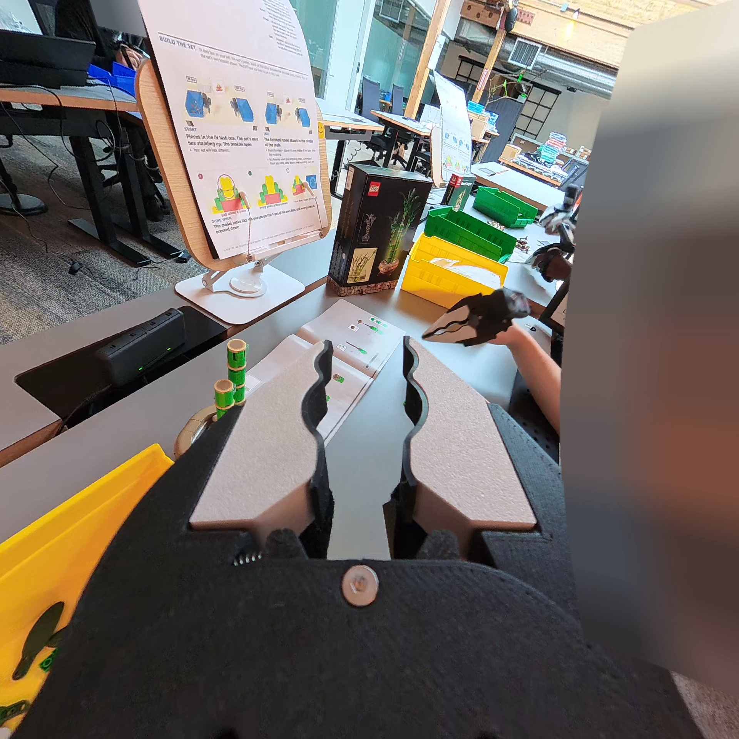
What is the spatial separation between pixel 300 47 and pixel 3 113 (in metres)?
1.280

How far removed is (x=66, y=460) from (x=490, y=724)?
469 millimetres

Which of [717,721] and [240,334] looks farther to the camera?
[717,721]

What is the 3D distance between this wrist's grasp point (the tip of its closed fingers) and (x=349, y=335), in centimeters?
49.4

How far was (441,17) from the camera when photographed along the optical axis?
4764 mm

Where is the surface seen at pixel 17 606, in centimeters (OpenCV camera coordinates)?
(-26.7, 18.0, 23.6)

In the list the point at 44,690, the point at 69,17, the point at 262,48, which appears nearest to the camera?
the point at 44,690

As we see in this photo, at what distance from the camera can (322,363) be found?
0.120m

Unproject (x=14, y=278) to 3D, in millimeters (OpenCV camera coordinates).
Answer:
(-1623, -415, 1419)

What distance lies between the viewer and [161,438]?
15.32 inches

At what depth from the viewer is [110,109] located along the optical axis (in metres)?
1.243

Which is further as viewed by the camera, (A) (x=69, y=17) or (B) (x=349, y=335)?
(A) (x=69, y=17)

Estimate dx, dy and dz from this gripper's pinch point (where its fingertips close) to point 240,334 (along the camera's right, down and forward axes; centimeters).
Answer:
(-23.1, -4.9, 40.4)

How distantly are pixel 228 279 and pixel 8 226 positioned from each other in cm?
200.7

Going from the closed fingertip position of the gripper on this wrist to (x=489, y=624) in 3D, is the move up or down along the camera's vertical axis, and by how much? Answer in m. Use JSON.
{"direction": "down", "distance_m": 0.052}

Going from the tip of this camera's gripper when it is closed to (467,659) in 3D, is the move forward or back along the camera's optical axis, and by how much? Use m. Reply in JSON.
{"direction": "back", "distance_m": 0.110}

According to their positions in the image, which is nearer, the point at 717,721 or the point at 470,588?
the point at 470,588

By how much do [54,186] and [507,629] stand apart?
3191 millimetres

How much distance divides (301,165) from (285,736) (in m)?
0.666

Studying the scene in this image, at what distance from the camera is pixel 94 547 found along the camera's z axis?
0.274 m

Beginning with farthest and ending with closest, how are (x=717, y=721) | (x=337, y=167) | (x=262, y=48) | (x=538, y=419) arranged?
(x=337, y=167) → (x=717, y=721) → (x=538, y=419) → (x=262, y=48)

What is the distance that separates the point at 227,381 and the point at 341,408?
0.777ft

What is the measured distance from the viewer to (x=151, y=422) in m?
0.399

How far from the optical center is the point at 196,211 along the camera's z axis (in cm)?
41.3

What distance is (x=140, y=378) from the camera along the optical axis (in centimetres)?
45.4

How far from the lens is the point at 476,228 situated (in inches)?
46.73

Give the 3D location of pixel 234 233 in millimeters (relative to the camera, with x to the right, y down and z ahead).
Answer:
(-201, -204, 464)
